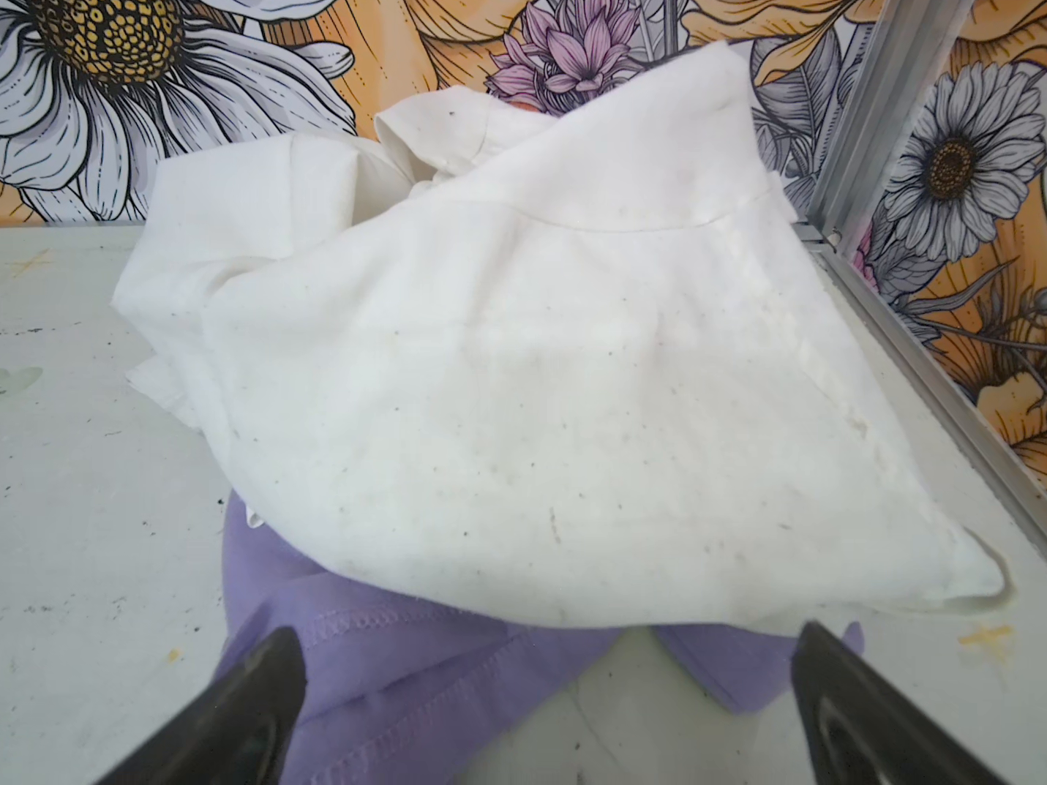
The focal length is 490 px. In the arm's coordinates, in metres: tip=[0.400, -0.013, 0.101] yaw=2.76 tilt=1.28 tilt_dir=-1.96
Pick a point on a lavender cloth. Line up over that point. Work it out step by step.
Lavender cloth: at (426, 677)
Spot straight below the gripper: (541, 765)
Gap right in the image ≈ -0.033 m
Gap up in the image ≈ 0.014 m
Image right, in the arm's axes = (cos(yaw), sin(yaw)) = (cos(2.76), sin(2.76)) = (-0.928, 0.372)
Image up, in the arm's axes = (-sin(yaw), cos(yaw)) = (-0.372, -0.928)
Move = gap right × image right + gap up × image up = -0.033 × (-0.928, 0.372) + 0.014 × (-0.372, -0.928) = (0.025, -0.025) m
New position = tip + move = (0.400, -0.013) + (0.025, -0.025) = (0.425, -0.038) m
Distance to move = √(0.025² + (-0.025)²) = 0.035 m
Already lined up (within 0.02 m)? 0.035 ≥ 0.02, so no
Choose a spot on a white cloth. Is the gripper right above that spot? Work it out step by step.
White cloth: at (513, 366)
Spot straight below the gripper: (541, 765)
Gap right in the image ≈ -0.008 m
Gap up in the image ≈ 0.076 m
Image right, in the arm's axes = (cos(yaw), sin(yaw)) = (cos(2.76), sin(2.76)) = (-0.928, 0.372)
Image up, in the arm's axes = (-sin(yaw), cos(yaw)) = (-0.372, -0.928)
Move = gap right × image right + gap up × image up = -0.008 × (-0.928, 0.372) + 0.076 × (-0.372, -0.928) = (-0.021, -0.074) m
New position = tip + move = (0.400, -0.013) + (-0.021, -0.074) = (0.379, -0.087) m
Distance to move = √((-0.021)² + (-0.074)²) = 0.077 m
Lined up (within 0.02 m)? 0.077 ≥ 0.02, so no
